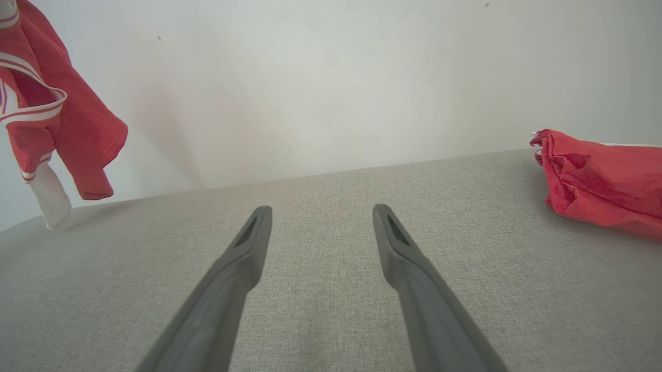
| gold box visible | False. |
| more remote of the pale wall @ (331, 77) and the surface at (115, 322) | The pale wall @ (331, 77). |
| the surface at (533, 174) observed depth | 29.7cm. |
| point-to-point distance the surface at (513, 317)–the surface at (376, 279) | 9.1cm. |
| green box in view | False. |
